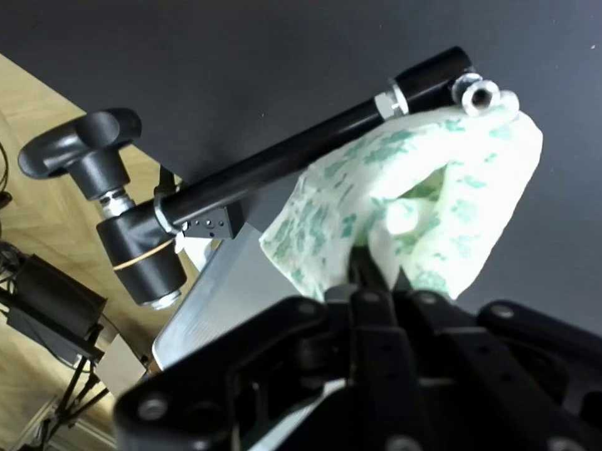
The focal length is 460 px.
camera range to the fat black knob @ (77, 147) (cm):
24.9
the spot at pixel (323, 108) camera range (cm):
44.4
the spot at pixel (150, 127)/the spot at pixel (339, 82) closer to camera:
spot at pixel (339, 82)
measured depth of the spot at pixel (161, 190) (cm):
57.9
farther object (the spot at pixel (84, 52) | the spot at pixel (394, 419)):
spot at pixel (84, 52)
